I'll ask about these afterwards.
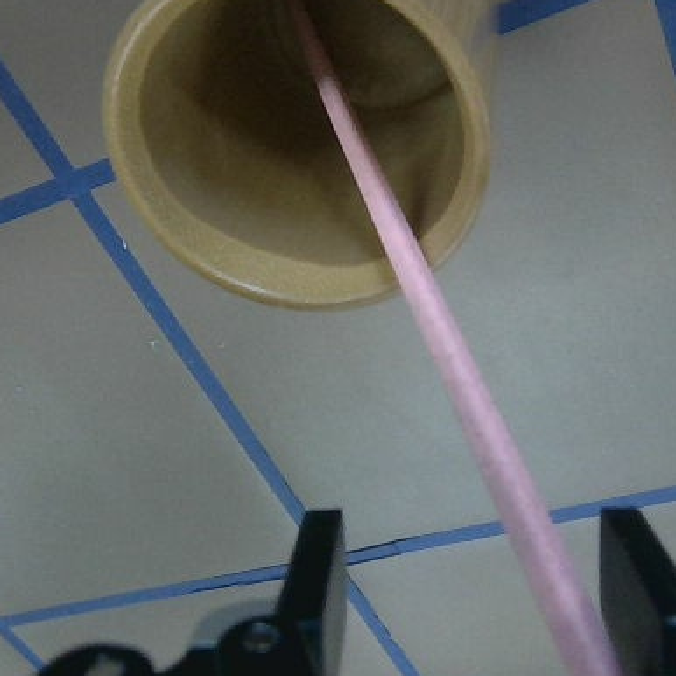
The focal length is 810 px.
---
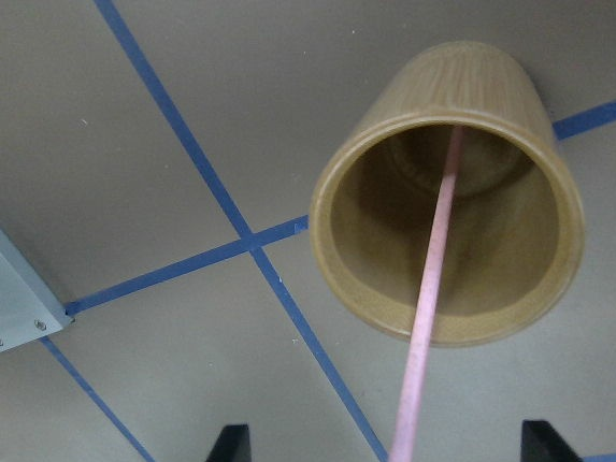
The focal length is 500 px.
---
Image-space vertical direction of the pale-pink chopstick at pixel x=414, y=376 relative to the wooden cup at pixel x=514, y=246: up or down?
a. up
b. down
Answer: b
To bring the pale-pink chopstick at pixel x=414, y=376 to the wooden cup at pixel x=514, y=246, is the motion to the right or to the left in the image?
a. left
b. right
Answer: b
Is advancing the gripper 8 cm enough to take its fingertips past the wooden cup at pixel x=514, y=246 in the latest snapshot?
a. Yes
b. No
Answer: a
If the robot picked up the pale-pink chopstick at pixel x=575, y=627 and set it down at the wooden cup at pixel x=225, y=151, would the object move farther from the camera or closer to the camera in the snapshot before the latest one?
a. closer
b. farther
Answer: b
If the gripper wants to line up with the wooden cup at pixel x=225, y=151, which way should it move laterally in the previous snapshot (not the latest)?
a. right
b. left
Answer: b
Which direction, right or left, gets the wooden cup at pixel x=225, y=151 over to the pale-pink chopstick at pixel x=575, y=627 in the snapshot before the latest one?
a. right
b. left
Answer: a
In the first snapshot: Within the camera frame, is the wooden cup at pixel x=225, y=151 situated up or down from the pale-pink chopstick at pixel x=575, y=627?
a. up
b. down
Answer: a
